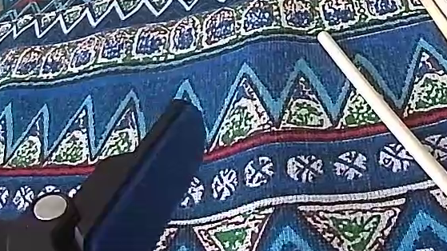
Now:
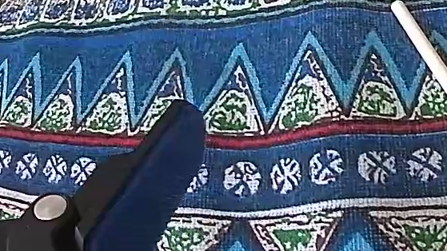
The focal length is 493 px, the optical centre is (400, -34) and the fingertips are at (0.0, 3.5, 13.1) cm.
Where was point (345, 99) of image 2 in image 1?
[276, 114]
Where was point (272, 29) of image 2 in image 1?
[213, 66]
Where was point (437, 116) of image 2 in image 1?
[361, 124]
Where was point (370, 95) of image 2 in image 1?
[298, 110]
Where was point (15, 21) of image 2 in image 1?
out of view
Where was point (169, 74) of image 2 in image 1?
[124, 111]
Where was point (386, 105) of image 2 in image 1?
[313, 118]
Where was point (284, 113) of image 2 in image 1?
[223, 132]
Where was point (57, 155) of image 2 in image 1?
[26, 186]
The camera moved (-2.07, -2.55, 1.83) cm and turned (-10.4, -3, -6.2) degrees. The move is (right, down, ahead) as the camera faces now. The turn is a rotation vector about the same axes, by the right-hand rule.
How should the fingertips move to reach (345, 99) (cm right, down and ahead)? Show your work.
Same point in image 1: (276, 114)
Lens distortion: large, but it mostly cancels out here
With the camera's turn undone = (276, 114) rotated by (10.4, 3, 6.2) degrees = (297, 7)
Shift in y = 7 - 99 = -92 px
Pixels from centre = 7 - (-34) = 41 px
Depth = (focal length * move down - pixels from centre * move ahead) / shift = (493 * (-2.55) - 41 * 1.83) / (-92) = (-1257.15 - 75.03) / (-92) = -1332.18 / (-92) = 14.5 cm
Right of the camera: about -1.7 cm
Down from the camera: about 4.1 cm
From the fingertips = (right, down, depth) - fingertips = (-1.7, 4.1, 14.5) - (0.0, 3.5, 13.1) = (-1.7, 0.6, 1.4) cm
If I closed now, would that point be between the fingertips? maybe
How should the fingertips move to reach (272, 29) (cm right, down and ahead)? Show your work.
Same point in image 1: (213, 66)
Lens distortion: large, but it mostly cancels out here
With the camera's turn undone = (213, 66) rotated by (10.4, 3, 6.2) degrees = (240, -44)
Shift in y = -44 - 29 = -73 px
Pixels from centre = -44 - (-34) = -10 px
Depth = (focal length * move down - pixels from centre * move ahead) / shift = (493 * (-2.55) - (-10) * 1.83) / (-73) = (-1257.15 - (-18.3)) / (-73) = -1238.85 / (-73) = 17.0 cm
Right of the camera: about -4.6 cm
Down from the camera: about 2.3 cm
From the fingertips = (right, down, depth) - fingertips = (-4.6, 2.3, 17.0) - (0.0, 3.5, 13.1) = (-4.6, -1.2, 3.9) cm
If I closed now, would that point be between the fingertips? no
